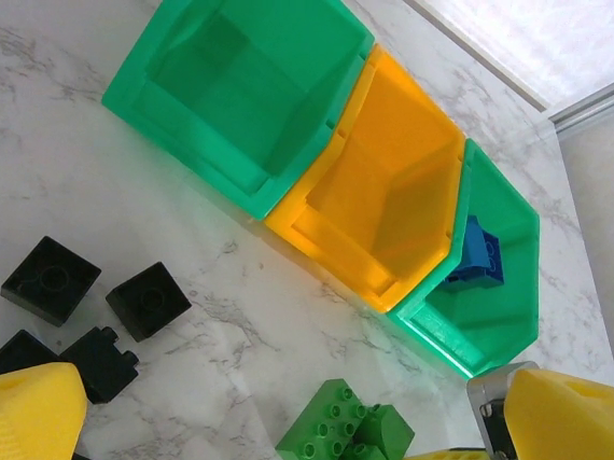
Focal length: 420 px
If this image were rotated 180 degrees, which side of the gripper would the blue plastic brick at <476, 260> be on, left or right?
Left
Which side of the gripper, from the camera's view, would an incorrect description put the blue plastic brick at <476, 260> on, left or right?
Left
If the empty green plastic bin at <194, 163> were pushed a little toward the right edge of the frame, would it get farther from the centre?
No
